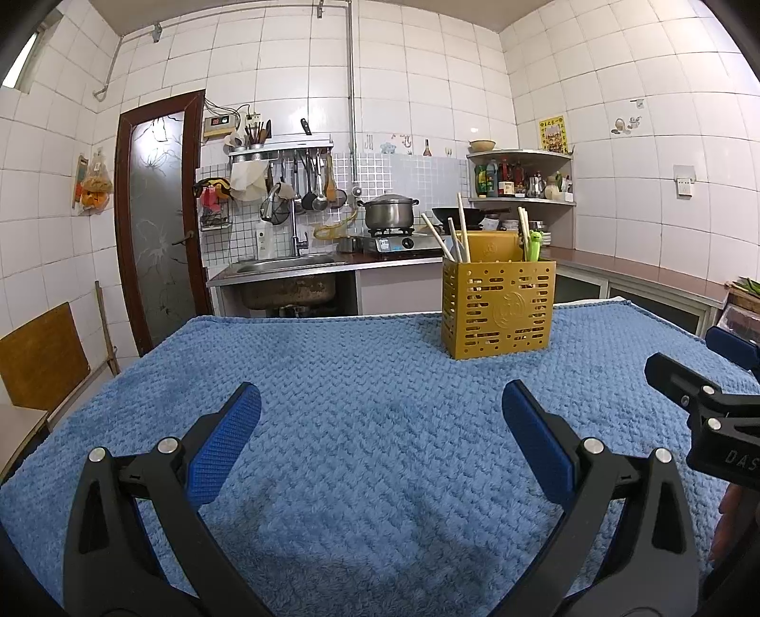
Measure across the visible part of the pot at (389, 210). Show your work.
Physical size ≈ 16.9 cm
Opposite edges: (387, 194), (388, 229)
Apparent size = sqrt((388 - 387)^2 + (229 - 194)^2) = 35 px
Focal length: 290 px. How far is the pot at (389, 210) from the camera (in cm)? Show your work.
Distance = focal length * physical size / apparent size = 290 * 16.9 / 35 = 140.0 cm
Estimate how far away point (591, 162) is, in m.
1.314
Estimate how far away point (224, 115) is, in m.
1.254
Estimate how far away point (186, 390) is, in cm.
30.1
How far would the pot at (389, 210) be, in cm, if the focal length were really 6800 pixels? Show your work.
Distance = focal length * physical size / apparent size = 6800 * 16.9 / 35 = 3283.4 cm
